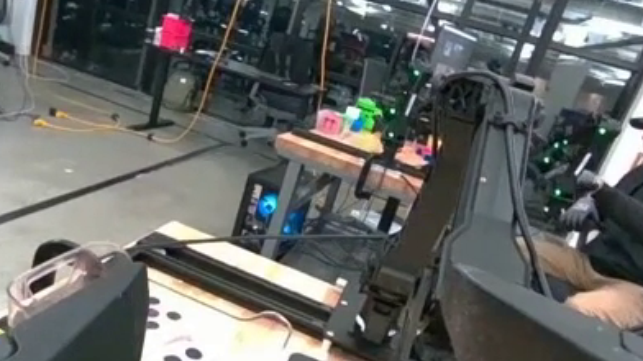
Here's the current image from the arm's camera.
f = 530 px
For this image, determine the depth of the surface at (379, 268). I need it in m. approx. 0.697 meters
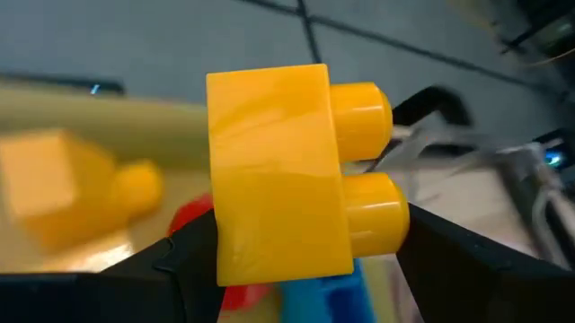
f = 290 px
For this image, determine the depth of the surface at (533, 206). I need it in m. approx. 0.378 meters
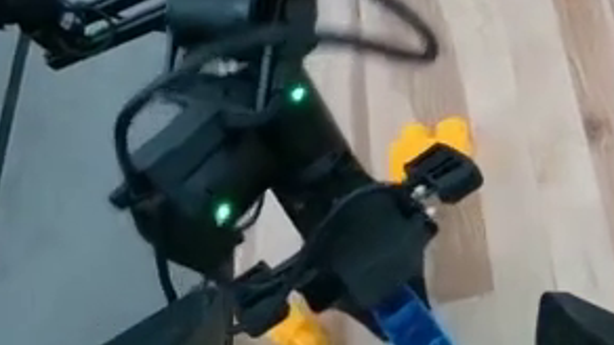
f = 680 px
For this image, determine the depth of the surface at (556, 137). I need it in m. approx. 0.540 meters
